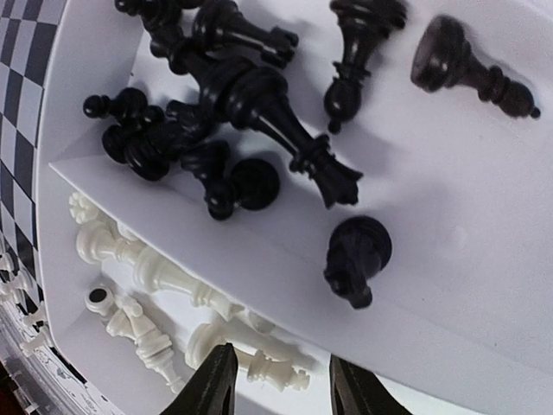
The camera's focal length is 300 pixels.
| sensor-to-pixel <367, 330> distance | 7 centimetres. |
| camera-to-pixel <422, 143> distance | 7 centimetres. |
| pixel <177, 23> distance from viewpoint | 8 centimetres. |
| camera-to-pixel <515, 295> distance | 7 centimetres. |
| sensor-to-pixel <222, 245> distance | 9 centimetres. |
